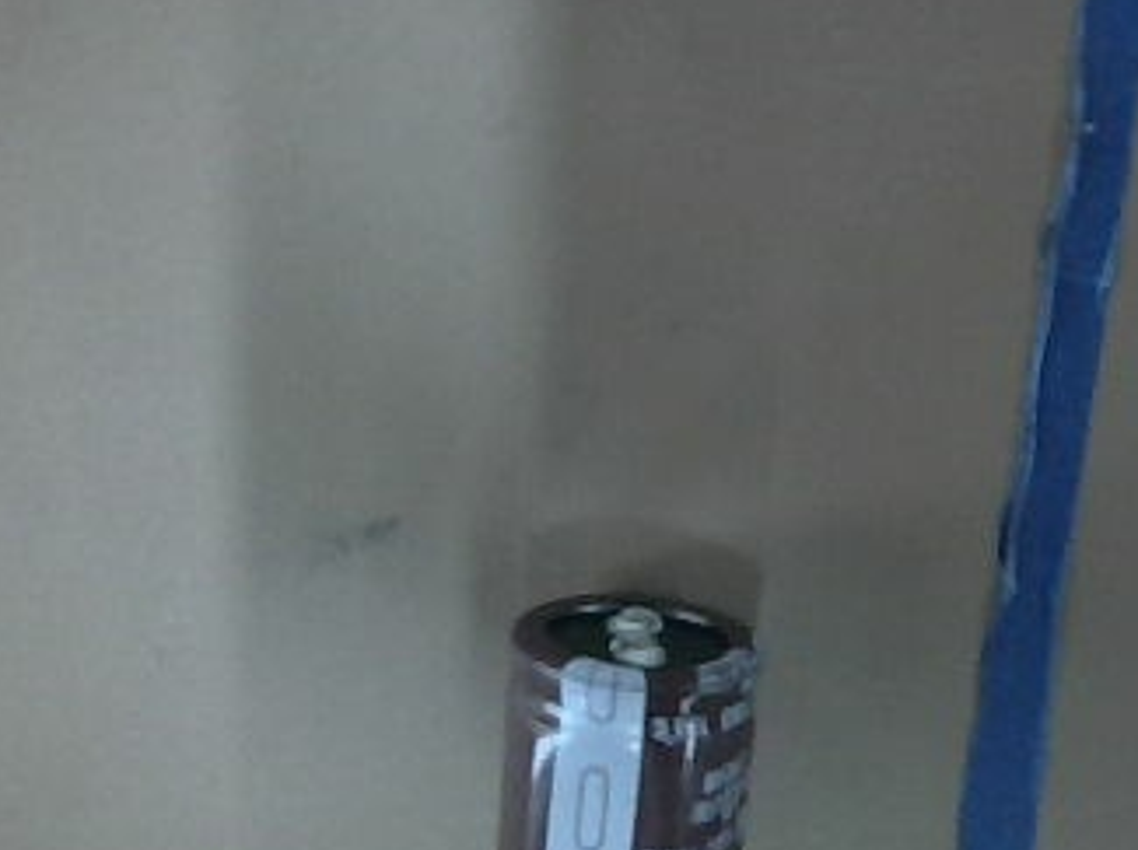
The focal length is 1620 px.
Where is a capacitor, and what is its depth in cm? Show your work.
Location: (635, 687)
Edges: (501, 830), (739, 848)
Size in the image = √((739 - 501)² + (848 - 830)²) = 239 px
Real size ≈ 2.8 cm
Distance from the camera = focal length · real size / size in the image = 1620 · 2.8 / 239 = 19.0 cm
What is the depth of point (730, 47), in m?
0.193
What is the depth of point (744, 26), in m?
0.193
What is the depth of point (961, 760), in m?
0.214
